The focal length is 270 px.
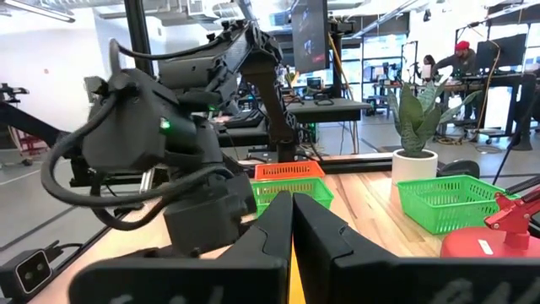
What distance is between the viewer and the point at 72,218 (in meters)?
2.263

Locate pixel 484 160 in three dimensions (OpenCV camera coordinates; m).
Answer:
(2.400, 0.077, 3.004)

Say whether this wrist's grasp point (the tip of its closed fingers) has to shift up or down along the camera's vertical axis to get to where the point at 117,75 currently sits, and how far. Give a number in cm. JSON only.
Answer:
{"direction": "up", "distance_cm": 7.7}

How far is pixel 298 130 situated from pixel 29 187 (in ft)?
11.845

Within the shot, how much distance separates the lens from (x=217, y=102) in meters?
0.259

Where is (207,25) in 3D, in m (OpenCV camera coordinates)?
(-1.017, -2.134, 4.546)

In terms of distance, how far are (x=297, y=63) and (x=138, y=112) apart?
112.1 centimetres

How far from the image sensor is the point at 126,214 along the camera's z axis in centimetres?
60.5

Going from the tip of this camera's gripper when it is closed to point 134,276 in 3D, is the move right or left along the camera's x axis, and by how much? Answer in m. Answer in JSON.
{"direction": "left", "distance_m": 0.028}

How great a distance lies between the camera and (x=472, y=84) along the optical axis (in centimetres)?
357.4

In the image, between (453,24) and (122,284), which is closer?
(122,284)

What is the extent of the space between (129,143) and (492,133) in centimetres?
455.1

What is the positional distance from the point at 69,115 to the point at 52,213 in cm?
204.9

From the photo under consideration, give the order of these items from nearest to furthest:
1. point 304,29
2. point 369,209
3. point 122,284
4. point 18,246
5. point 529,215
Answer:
point 122,284
point 529,215
point 369,209
point 304,29
point 18,246

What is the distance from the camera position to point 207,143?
267 mm

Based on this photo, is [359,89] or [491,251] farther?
[359,89]

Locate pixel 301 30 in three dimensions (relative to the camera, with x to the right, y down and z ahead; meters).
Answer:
(0.139, -0.511, 1.135)

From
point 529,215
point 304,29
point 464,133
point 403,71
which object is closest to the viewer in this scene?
point 529,215

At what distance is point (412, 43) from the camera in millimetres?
4223

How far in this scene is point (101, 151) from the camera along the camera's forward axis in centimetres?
19.9

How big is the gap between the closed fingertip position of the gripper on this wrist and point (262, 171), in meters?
0.507

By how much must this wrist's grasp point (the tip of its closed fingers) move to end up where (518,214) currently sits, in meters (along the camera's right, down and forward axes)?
(0.304, 0.057, 0.232)

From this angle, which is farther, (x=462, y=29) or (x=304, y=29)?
(x=462, y=29)

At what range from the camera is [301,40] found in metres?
1.149

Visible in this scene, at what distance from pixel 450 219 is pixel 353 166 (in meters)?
0.334

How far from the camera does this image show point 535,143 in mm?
3455

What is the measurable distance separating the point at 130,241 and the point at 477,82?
4411mm
